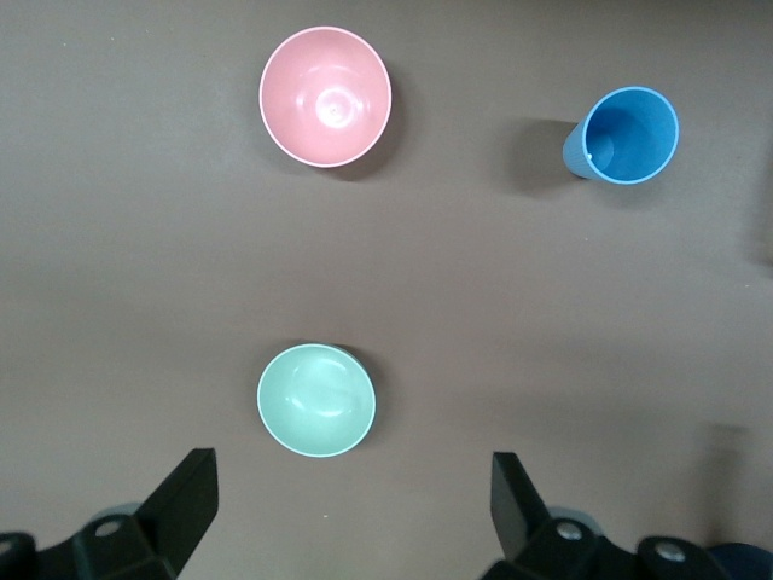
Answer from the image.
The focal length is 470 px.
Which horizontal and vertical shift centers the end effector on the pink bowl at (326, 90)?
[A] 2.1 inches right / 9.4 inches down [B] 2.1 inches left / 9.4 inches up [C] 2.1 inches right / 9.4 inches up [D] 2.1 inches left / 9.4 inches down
B
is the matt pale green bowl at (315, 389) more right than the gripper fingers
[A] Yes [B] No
B
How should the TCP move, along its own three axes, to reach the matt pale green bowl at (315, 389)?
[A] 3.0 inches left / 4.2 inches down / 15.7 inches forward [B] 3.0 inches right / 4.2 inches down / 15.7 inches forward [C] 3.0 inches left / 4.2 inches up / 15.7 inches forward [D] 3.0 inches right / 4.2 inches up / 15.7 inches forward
A
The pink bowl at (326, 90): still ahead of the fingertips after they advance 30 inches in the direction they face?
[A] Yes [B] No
B
